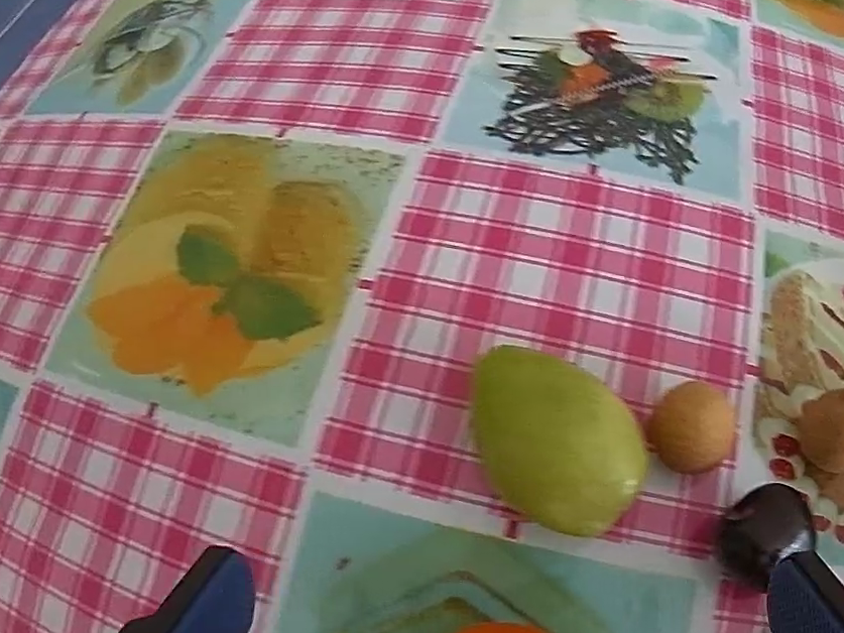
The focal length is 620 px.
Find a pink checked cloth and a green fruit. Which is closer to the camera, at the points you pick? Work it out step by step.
Pink checked cloth: at (335, 54), depth ≈ 24.3 cm
Green fruit: at (559, 439), depth ≈ 14.5 cm
Depths: 14.5 < 24.3
Closer to the camera: green fruit
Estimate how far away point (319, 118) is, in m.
0.227
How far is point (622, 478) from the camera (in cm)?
14.4
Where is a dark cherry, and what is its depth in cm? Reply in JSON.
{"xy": [760, 533], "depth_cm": 14.8}
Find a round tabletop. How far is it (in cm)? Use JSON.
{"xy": [597, 226], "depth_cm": 20.7}
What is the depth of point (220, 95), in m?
0.236
